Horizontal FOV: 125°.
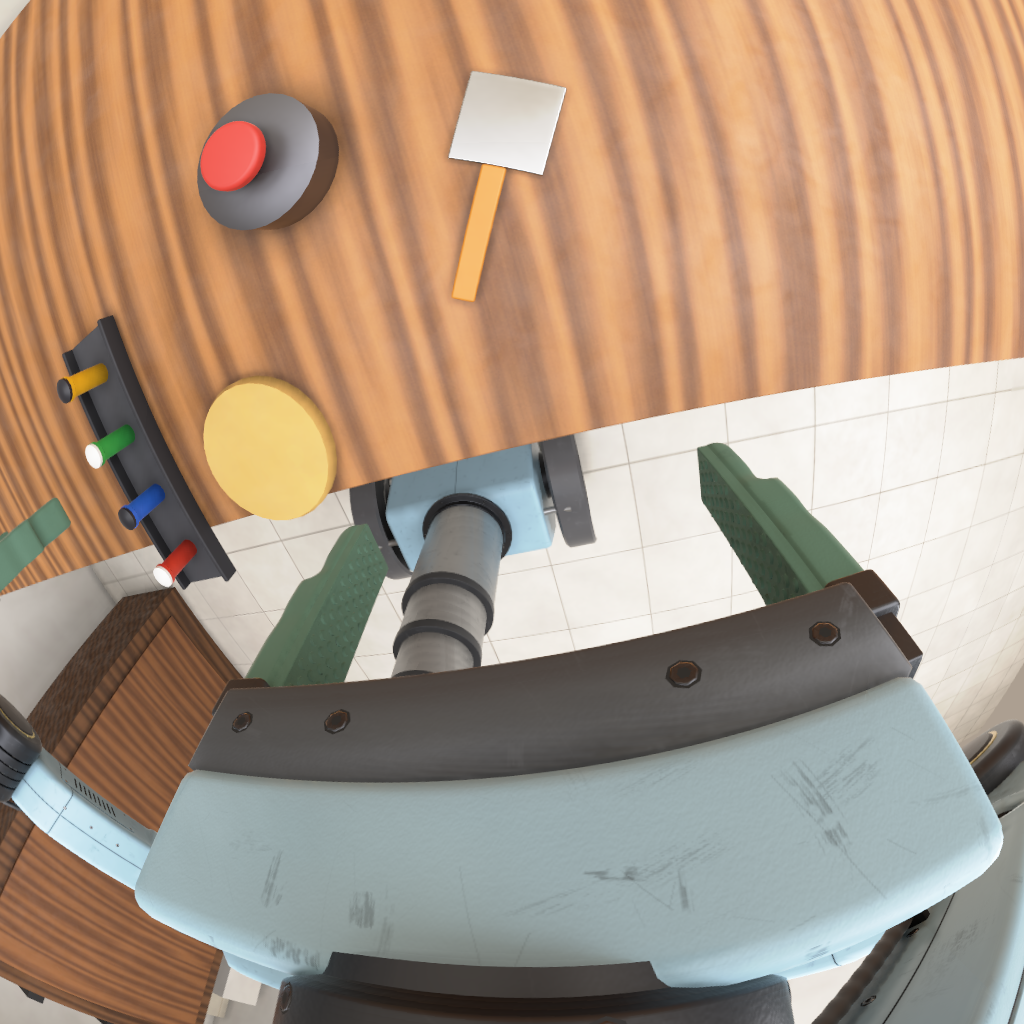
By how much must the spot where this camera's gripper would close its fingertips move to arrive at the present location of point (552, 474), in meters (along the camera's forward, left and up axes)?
(0.818, -0.077, 0.077)

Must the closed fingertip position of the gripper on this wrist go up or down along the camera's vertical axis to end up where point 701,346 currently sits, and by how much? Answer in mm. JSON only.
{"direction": "up", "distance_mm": 128}

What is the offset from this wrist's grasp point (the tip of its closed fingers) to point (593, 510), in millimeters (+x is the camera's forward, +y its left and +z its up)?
(1247, -238, 4)

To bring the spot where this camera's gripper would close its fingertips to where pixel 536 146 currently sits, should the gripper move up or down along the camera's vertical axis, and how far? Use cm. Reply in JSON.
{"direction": "up", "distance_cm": 25.6}

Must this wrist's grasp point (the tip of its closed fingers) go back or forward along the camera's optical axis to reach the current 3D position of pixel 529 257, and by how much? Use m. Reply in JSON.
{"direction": "forward", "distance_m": 0.154}

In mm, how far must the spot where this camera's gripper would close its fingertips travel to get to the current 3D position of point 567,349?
228

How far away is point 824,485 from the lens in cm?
129.7

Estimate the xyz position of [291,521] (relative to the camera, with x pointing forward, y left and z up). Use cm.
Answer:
(149.0, 75.3, -3.2)

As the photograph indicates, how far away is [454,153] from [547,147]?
0.216 ft

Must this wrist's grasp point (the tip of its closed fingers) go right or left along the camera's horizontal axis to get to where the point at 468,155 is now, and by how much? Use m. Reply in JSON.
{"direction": "left", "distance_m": 0.037}

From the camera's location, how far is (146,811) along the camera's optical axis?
1.175m

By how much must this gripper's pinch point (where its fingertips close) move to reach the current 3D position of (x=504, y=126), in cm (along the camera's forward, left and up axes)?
(10.1, 1.2, 27.0)

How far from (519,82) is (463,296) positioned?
172 mm

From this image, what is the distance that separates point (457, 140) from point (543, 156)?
0.205ft

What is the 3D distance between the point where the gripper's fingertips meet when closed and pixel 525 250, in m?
0.242

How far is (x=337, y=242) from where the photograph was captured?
0.996ft

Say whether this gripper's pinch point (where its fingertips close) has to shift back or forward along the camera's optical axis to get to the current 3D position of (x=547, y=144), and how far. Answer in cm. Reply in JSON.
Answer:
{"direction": "forward", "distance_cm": 10.7}

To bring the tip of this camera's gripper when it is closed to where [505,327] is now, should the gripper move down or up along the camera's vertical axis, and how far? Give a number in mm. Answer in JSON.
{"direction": "up", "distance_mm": 138}

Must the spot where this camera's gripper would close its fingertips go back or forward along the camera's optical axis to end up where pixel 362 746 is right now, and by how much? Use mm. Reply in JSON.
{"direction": "back", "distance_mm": 94}

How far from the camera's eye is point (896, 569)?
144.9 cm
